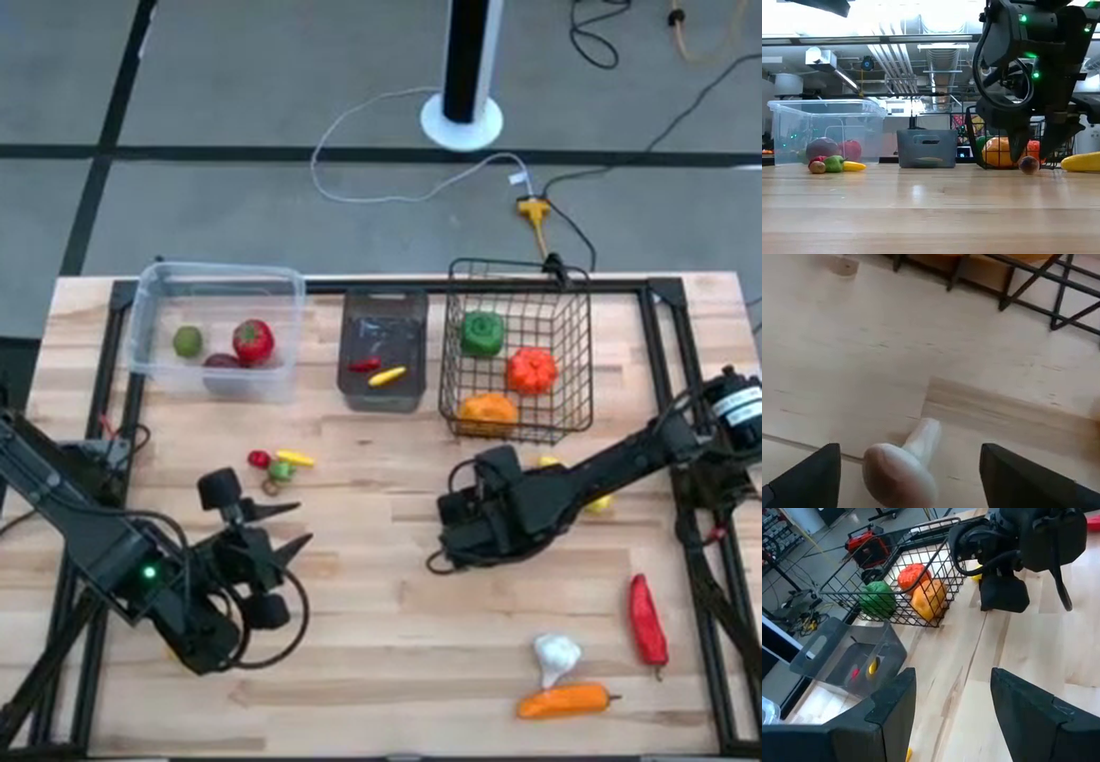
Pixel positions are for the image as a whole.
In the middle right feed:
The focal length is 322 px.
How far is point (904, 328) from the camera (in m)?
0.14
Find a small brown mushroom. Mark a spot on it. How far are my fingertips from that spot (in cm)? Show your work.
Where the fingertips would meet: pixel (919, 460), depth ≈ 10.9 cm
Small brown mushroom: pixel (900, 474), depth ≈ 10.6 cm
Forward = object depth - fingertip depth = 10.6 - 10.9 = -0.3 cm
Right of the fingertips ≈ -0.7 cm
Down from the fingertips ≈ 0.4 cm
Straight-line distance = √(forward² + right² + down²) = √((-0.3)² + (-0.7)² + 0.4²) = 0.9 cm
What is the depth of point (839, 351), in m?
0.14
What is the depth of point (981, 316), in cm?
14.7
